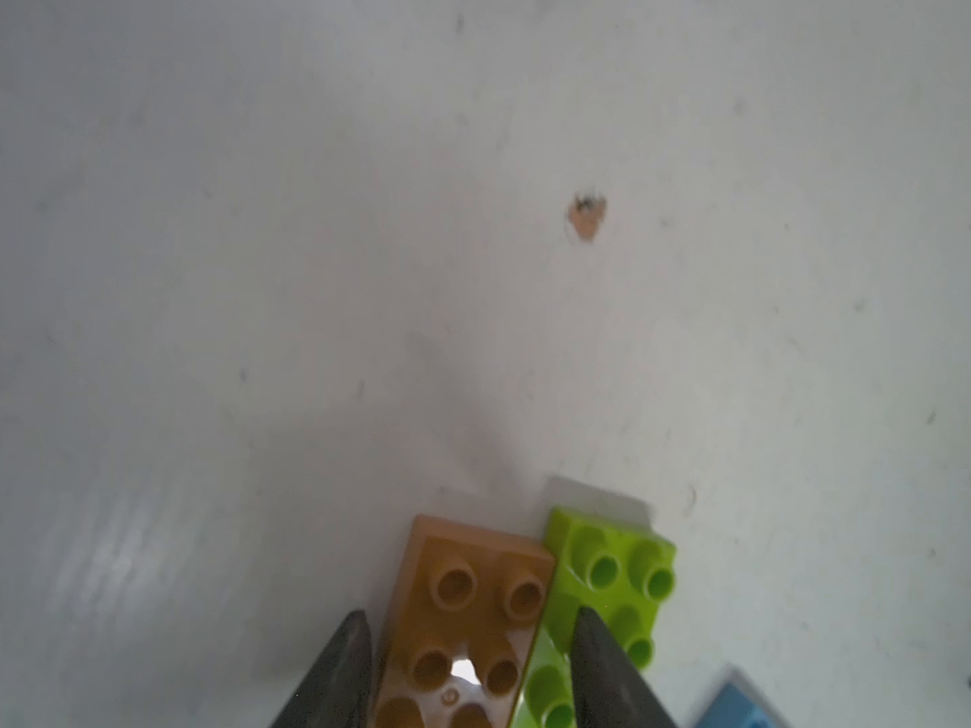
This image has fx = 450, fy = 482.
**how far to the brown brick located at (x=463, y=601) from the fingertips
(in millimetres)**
5 millimetres

